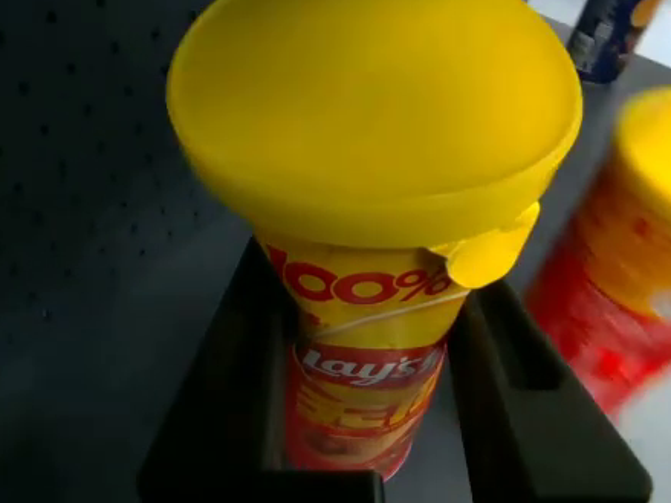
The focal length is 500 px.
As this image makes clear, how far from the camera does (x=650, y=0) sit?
18.54 inches

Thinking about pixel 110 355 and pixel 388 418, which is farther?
pixel 110 355

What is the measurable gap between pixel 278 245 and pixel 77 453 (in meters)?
0.28

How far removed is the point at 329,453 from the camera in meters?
0.13

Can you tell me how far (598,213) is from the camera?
170 millimetres

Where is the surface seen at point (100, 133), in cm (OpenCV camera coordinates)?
(-13.8, -6.9, 28.7)

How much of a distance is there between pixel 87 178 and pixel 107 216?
0.116ft

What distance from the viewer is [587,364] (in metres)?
0.21

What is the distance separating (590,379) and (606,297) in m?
0.05

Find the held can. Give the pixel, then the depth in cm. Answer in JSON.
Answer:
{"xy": [363, 387], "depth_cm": 10.6}

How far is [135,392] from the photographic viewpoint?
0.31m

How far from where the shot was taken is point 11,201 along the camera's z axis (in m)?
0.27

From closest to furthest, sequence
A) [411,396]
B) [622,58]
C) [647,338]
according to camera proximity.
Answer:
[411,396], [647,338], [622,58]

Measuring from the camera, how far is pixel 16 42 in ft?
0.75

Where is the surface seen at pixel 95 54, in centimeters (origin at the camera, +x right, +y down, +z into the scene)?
(-12.6, -10.4, 25.9)

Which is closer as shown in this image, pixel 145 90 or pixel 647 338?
pixel 647 338

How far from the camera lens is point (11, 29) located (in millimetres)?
224

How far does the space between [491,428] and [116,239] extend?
1.049 feet
